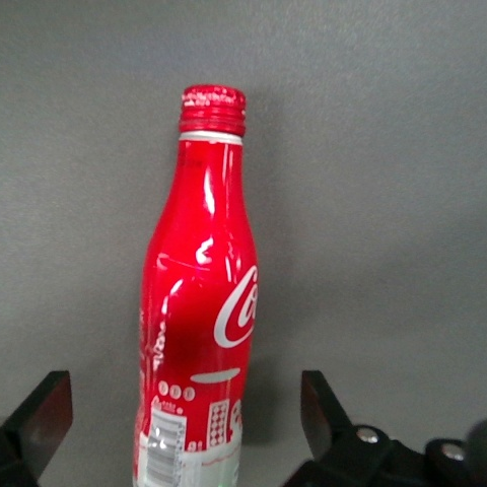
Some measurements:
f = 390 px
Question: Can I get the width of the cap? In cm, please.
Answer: 1.8 cm

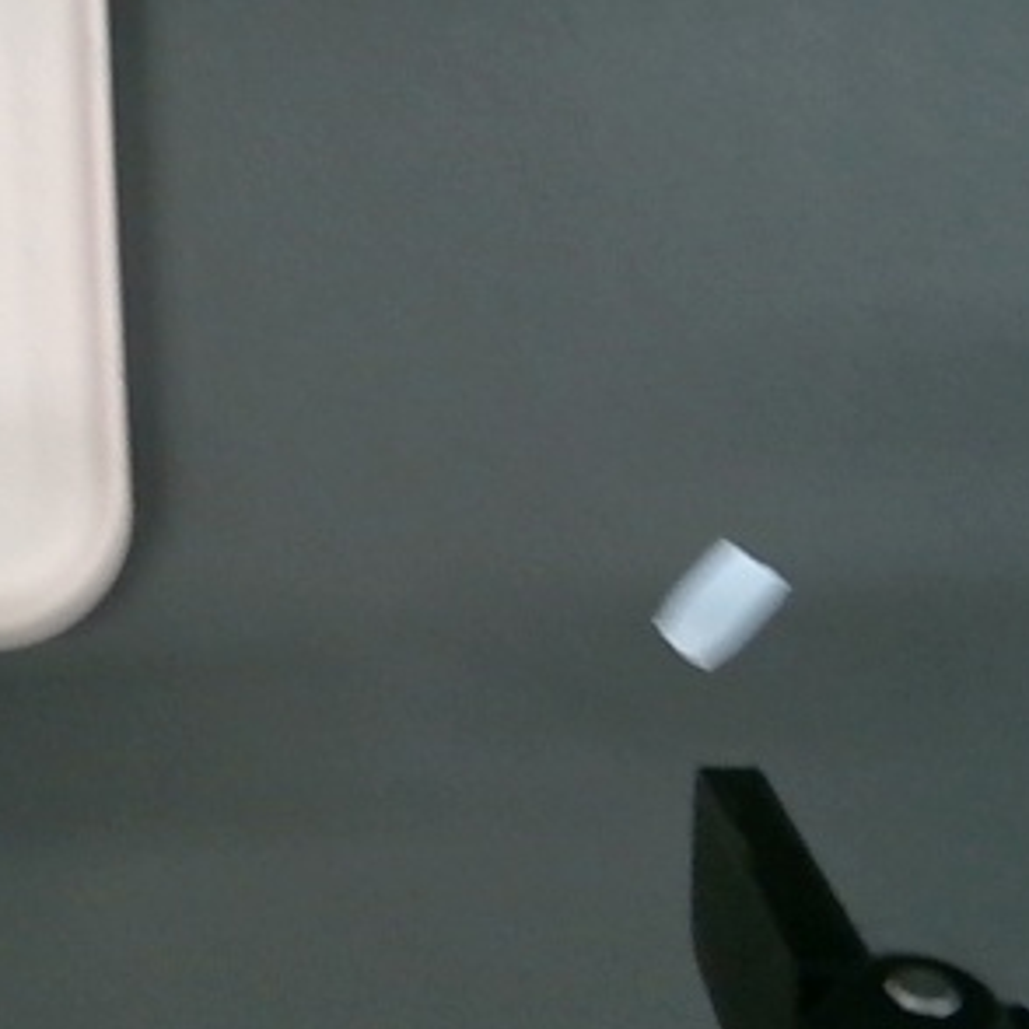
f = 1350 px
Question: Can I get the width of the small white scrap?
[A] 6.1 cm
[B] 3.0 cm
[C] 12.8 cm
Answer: [B]

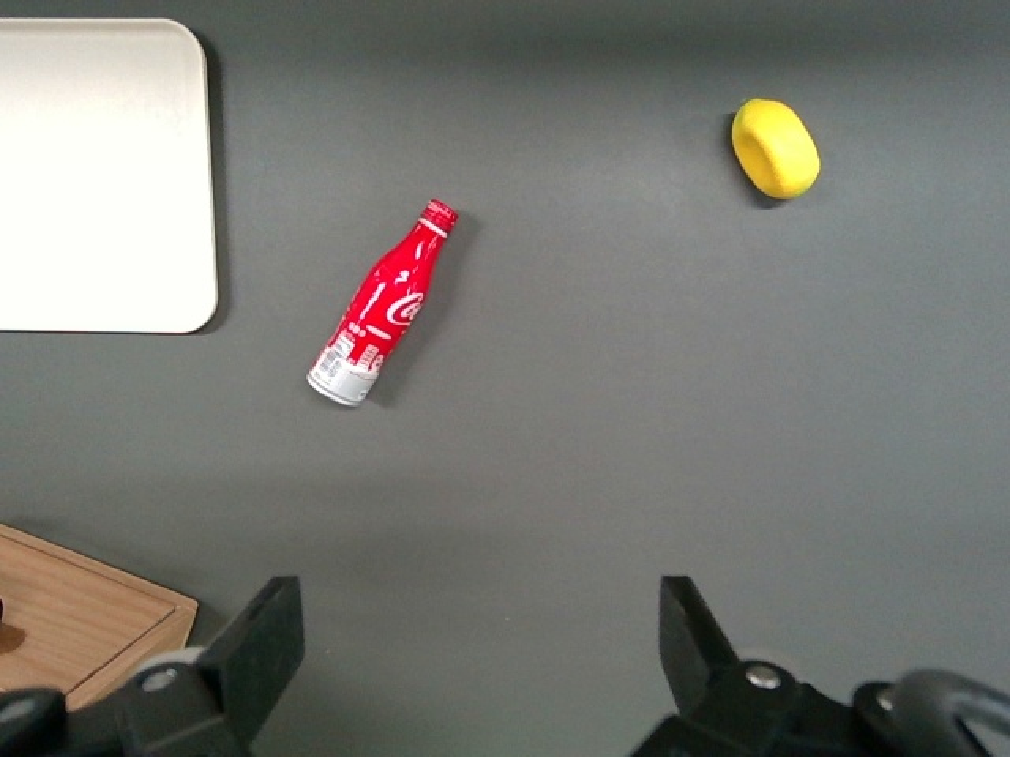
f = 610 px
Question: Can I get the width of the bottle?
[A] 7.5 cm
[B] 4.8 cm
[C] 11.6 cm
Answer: [B]

